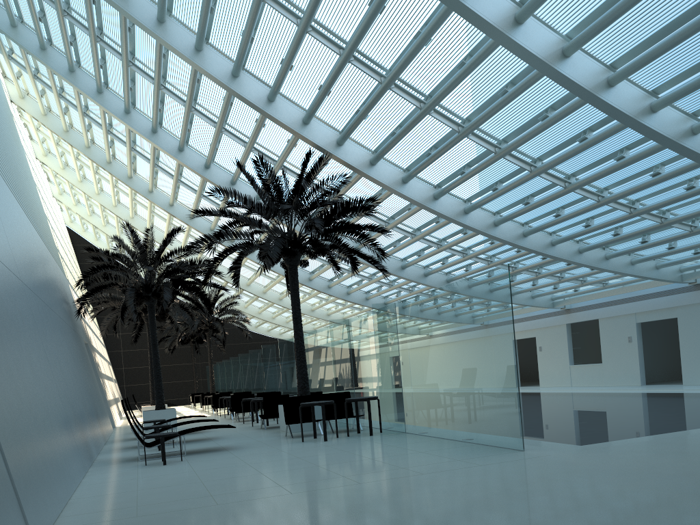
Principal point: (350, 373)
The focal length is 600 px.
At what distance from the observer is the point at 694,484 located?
5.53 m

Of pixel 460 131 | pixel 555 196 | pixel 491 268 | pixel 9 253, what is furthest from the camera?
pixel 491 268

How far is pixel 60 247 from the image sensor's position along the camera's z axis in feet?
81.2

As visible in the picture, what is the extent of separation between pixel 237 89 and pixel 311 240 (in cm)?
395

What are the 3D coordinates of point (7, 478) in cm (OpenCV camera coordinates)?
(-286, 88, 498)

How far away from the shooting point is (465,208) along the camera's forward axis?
15850mm

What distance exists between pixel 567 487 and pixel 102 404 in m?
16.6

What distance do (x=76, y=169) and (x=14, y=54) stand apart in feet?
24.5

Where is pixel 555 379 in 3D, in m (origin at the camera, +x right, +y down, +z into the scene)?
(8.85, 0.24, 25.67)

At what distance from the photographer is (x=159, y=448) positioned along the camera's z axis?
41.1ft

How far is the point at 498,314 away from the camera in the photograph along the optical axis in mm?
8693

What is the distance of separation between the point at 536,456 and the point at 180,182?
1900 centimetres

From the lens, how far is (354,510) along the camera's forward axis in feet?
18.3

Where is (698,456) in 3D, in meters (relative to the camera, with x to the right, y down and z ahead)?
(4.05, 0.96, 6.91)

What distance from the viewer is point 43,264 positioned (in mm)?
14388

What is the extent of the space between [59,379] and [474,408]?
7122 millimetres

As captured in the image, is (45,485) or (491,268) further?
(491,268)

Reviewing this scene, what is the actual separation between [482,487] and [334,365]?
8696 millimetres

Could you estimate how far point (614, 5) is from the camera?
335 inches

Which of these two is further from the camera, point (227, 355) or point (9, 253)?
point (227, 355)

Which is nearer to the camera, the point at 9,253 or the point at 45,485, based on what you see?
the point at 45,485

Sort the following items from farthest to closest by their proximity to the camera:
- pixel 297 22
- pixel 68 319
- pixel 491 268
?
pixel 491 268 → pixel 68 319 → pixel 297 22

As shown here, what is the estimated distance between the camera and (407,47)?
11.3 metres
